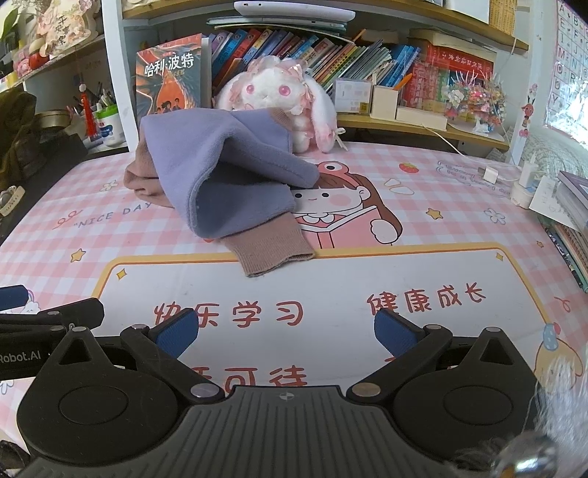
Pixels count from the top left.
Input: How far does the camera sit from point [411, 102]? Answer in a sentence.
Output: The estimated depth of point [411, 102] from the camera is 52.7 cm.
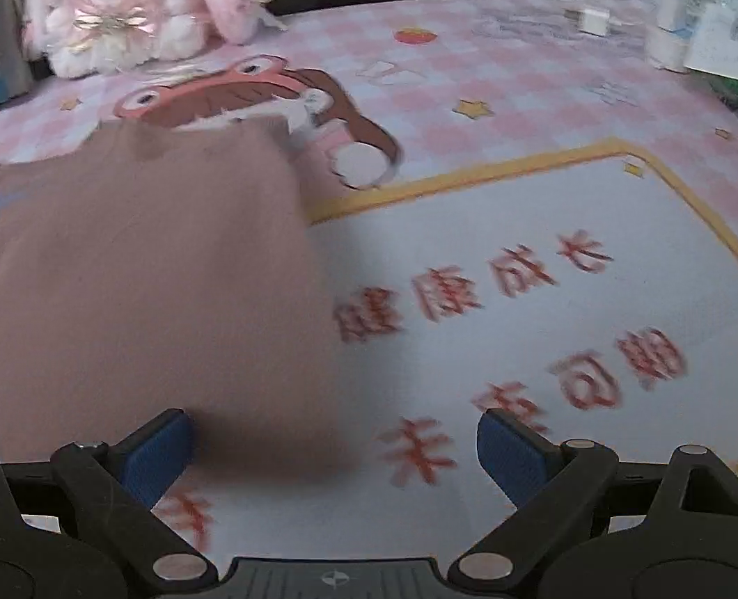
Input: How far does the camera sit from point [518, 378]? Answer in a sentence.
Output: The estimated depth of point [518, 378] from the camera is 19.5 cm.
